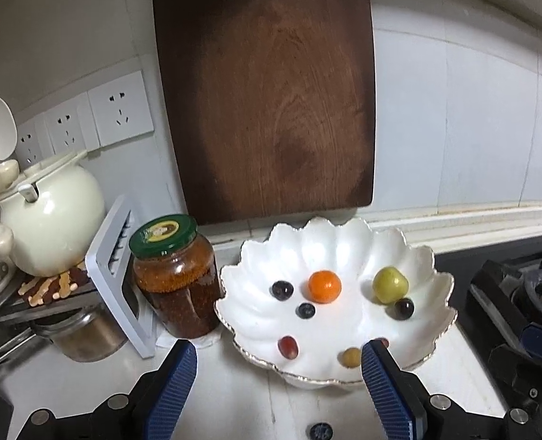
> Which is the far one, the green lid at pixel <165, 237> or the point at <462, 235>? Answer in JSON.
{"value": "point at <462, 235>"}
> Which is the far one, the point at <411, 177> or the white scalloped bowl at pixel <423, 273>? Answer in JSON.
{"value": "point at <411, 177>"}
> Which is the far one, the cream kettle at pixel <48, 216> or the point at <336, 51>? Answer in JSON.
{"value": "point at <336, 51>"}
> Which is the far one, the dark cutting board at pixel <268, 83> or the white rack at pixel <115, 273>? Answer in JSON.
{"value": "dark cutting board"}
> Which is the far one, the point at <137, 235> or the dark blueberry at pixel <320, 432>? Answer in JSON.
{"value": "point at <137, 235>"}
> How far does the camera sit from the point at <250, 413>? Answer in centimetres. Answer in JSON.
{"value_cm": 25.3}
